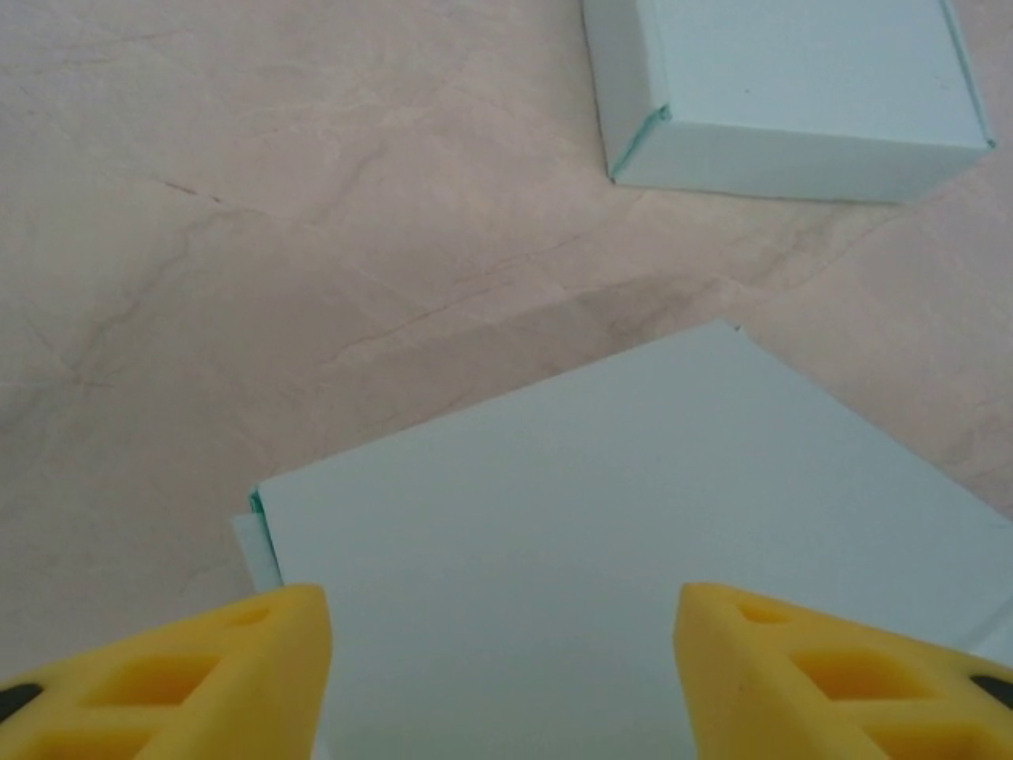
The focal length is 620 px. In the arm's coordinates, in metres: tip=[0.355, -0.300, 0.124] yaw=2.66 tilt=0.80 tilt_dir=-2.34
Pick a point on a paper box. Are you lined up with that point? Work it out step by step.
Paper box: pixel (633, 539)
Where the gripper would land if it went straight down: (448, 606)
Error right in the image ≈ 0.043 m
Error up in the image ≈ 0.015 m
Image right, in the arm's axes = (cos(yaw), sin(yaw)) = (cos(2.66), sin(2.66)) = (-0.886, 0.463)
Image up, in the arm's axes = (-sin(yaw), cos(yaw)) = (-0.463, -0.886)
Move = error right × image right + error up × image up = 0.043 × (-0.886, 0.463) + 0.015 × (-0.463, -0.886) = (-0.045, 0.007) m
Goal = tip + move = (0.355, -0.300) + (-0.045, 0.007) = (0.310, -0.293) m
Distance to move = √((-0.045)² + 0.007²) = 0.046 m
Lined up (within 0.02 m)? 0.046 ≥ 0.02, so no
